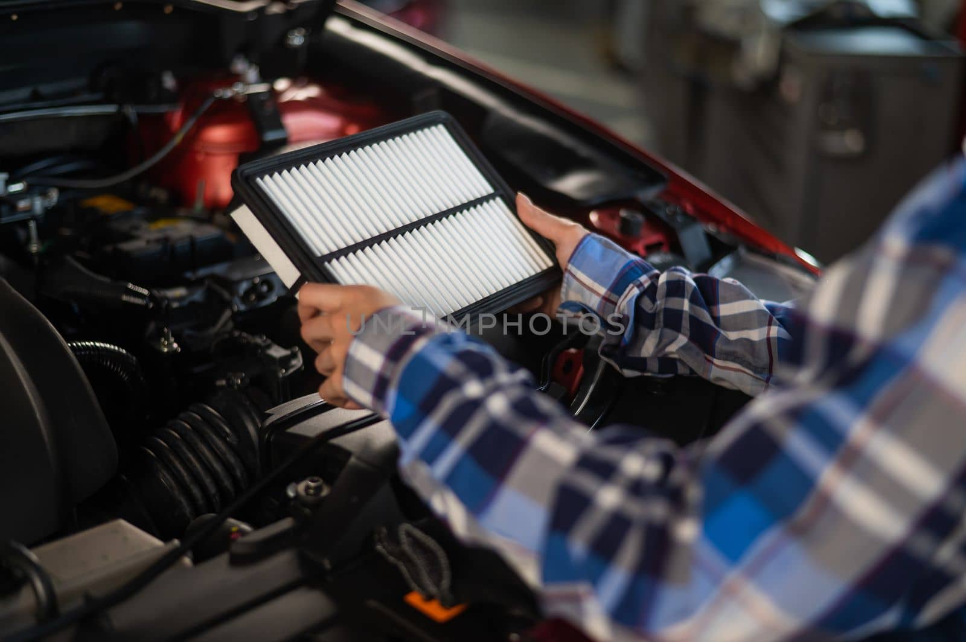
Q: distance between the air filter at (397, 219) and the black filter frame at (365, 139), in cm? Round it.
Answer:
8 cm
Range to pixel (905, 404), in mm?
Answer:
901 mm
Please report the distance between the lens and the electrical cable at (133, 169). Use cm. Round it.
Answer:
160 cm
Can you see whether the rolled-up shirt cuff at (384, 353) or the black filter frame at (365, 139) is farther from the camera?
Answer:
the black filter frame
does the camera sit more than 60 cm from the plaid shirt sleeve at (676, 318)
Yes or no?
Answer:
yes
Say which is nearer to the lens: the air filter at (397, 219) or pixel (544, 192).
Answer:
the air filter at (397, 219)
